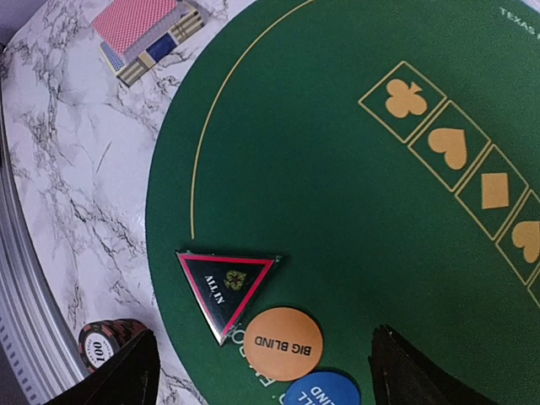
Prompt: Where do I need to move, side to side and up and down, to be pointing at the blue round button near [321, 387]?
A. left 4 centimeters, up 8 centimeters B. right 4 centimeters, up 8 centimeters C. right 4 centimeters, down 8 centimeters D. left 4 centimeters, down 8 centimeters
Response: C

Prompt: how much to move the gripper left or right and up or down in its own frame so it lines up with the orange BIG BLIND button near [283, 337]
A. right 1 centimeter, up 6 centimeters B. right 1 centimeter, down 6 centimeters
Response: B

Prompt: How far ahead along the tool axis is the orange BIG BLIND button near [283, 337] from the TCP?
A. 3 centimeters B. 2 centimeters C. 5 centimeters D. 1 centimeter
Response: C

